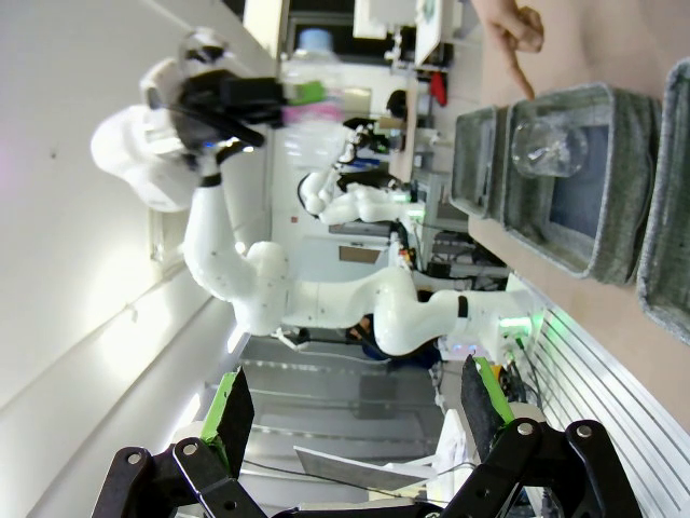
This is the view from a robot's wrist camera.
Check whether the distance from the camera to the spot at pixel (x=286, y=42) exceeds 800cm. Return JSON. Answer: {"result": false}
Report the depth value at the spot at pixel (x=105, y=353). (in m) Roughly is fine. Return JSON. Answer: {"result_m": 2.11}
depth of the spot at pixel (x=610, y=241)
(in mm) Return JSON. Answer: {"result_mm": 347}
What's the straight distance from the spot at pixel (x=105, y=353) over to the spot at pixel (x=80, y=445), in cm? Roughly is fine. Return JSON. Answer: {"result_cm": 61}
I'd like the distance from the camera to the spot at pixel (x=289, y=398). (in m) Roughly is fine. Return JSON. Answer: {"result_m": 4.36}
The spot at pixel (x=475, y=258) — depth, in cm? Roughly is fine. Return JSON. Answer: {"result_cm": 259}
